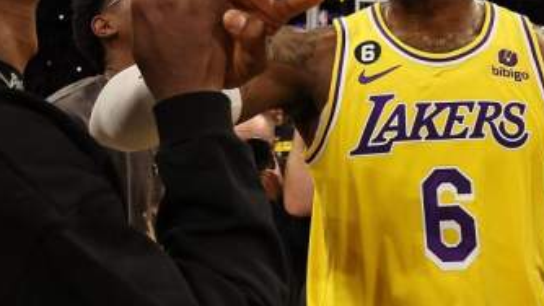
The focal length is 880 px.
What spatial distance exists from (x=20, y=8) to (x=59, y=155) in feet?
1.42

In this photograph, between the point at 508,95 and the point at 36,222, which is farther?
the point at 508,95

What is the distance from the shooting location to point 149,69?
1.16 metres

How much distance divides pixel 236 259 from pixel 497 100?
160 centimetres

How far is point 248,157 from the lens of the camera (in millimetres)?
1159

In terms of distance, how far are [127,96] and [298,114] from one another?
1.26m

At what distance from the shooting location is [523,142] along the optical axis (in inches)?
96.9

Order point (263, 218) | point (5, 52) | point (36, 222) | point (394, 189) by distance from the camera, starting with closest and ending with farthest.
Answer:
point (36, 222)
point (263, 218)
point (5, 52)
point (394, 189)

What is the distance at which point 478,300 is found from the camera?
2348mm

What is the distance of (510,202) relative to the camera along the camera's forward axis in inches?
95.4

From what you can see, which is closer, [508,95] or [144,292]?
[144,292]

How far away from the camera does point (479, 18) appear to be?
2.71 m

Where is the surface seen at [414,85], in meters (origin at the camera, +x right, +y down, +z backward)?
(0.40, -0.19, -2.49)

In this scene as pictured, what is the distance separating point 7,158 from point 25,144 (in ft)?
0.11

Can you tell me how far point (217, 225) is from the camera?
108 cm

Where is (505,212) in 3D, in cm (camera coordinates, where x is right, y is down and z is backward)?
(63, 16, -241)

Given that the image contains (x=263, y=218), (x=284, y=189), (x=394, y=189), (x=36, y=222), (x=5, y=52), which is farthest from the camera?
(x=284, y=189)

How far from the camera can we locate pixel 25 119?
1042 mm

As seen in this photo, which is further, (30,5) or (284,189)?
(284,189)

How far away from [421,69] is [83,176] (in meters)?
1.65

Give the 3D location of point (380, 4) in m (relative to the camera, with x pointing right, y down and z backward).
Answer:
(0.36, -0.49, -2.88)

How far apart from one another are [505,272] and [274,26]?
1.37m

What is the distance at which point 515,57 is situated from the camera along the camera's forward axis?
2592 mm
